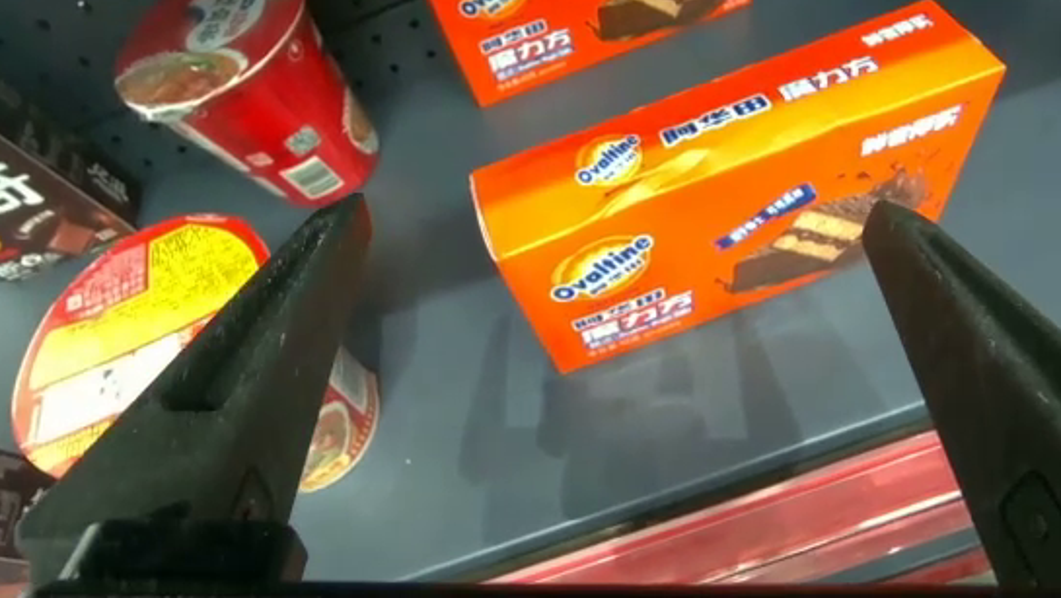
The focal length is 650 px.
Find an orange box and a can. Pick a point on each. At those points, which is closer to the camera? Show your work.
Orange box: pixel (664, 219), depth ~ 21.5 cm
Can: pixel (226, 69), depth ~ 28.1 cm
Compare the depths: 21.5 < 28.1
Answer: orange box
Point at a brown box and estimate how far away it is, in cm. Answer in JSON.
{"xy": [41, 199], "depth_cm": 35.6}
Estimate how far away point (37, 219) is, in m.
0.365
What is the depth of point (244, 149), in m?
0.314
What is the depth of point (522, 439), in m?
0.277
